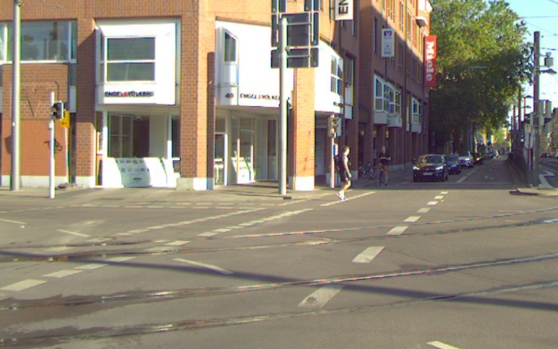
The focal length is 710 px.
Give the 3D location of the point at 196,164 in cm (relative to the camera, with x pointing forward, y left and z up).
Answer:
(2772, 315, 40)

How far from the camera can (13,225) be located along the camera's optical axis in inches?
533

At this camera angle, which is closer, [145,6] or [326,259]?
[326,259]

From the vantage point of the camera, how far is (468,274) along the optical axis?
8797mm

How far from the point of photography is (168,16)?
27916 mm

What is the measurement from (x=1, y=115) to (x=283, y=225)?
19.5 metres

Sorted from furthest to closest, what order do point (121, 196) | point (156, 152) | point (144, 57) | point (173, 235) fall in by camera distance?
point (156, 152), point (144, 57), point (121, 196), point (173, 235)

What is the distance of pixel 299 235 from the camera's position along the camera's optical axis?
12489 mm

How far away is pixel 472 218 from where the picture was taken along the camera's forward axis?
15.2m

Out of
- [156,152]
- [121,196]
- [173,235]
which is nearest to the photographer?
[173,235]

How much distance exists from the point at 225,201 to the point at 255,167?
1548 centimetres

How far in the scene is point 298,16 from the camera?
2625cm

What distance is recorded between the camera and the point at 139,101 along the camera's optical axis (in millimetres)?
29386

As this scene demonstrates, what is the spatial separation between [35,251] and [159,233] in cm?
261

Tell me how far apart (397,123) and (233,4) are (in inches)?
1258

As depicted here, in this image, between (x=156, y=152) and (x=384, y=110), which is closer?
(x=156, y=152)

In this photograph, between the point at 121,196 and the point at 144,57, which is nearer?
the point at 121,196

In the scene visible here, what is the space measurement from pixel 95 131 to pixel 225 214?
14.1 meters

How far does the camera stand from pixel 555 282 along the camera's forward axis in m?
8.33

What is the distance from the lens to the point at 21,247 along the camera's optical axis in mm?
10967

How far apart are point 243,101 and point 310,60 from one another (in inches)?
157

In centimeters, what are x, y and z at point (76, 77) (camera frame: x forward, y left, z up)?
(2856, 801, 372)

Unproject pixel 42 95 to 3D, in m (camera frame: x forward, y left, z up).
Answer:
(29.00, 9.51, 3.08)
